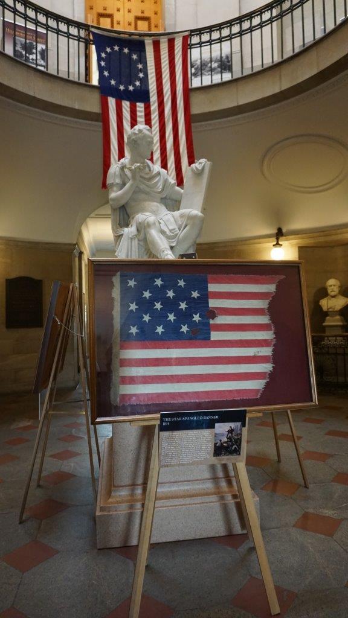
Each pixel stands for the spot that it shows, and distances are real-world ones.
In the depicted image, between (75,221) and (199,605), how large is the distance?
6617mm

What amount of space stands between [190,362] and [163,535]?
1040 millimetres

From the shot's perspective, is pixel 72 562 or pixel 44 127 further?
pixel 44 127

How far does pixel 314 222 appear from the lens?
712 cm

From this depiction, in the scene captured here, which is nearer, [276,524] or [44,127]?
[276,524]

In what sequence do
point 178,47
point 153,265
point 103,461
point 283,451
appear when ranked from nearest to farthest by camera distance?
point 153,265, point 103,461, point 283,451, point 178,47

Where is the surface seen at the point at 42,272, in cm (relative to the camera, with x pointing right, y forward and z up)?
(-247, 720, 69)

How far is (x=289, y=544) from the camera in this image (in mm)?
1903

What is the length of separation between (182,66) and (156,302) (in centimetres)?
550

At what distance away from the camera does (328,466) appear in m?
3.00

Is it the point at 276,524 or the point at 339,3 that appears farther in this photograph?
the point at 339,3

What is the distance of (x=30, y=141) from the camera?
18.8 feet

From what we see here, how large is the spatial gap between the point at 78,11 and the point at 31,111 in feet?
14.9

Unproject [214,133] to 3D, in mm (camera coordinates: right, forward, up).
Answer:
(653, 6121, 2810)

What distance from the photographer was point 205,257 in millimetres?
7848

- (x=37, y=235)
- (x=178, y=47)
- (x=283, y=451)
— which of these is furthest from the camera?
(x=37, y=235)

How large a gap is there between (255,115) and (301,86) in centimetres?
80

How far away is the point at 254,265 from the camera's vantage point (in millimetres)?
1591

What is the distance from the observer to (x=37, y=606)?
1.51 m

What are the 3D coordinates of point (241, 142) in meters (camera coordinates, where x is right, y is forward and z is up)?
(1.09, 6.18, 2.69)

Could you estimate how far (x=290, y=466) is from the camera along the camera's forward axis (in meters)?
2.99

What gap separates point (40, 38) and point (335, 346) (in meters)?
8.15

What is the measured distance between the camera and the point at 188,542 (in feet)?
6.31
